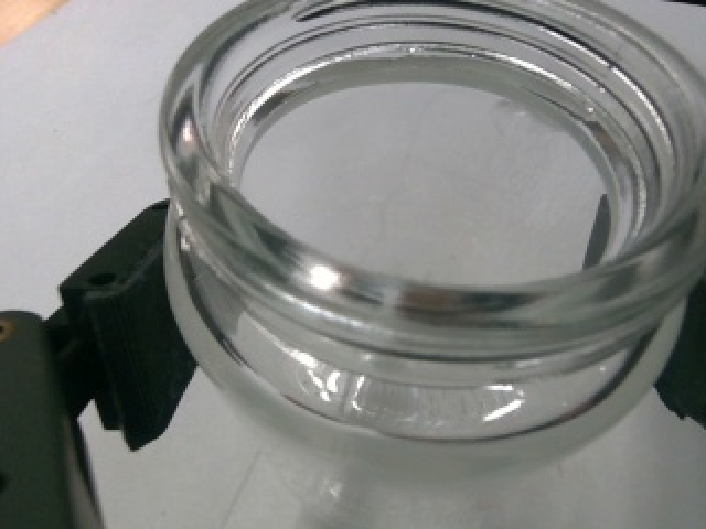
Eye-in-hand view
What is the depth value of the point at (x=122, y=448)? About 7.3 inches.
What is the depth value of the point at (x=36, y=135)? About 11.6 inches.
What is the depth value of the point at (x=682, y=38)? About 13.8 inches.
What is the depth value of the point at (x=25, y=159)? About 11.1 inches.
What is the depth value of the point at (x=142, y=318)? About 3.0 inches.
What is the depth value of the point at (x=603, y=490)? About 6.8 inches.
